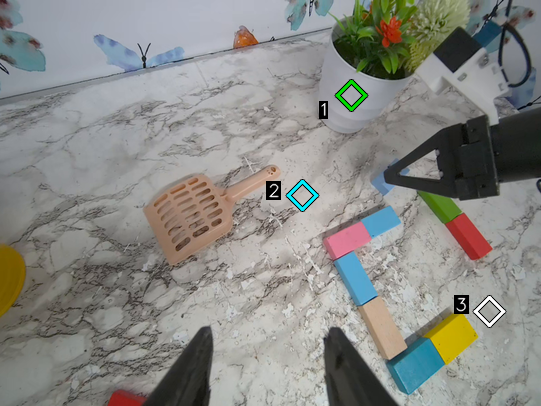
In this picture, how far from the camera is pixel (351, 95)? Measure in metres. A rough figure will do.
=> ~0.34m
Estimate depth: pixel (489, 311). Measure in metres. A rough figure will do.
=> ~0.31m
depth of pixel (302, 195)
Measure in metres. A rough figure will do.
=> ~0.35m
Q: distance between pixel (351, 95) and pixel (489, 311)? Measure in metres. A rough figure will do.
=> ~0.34m
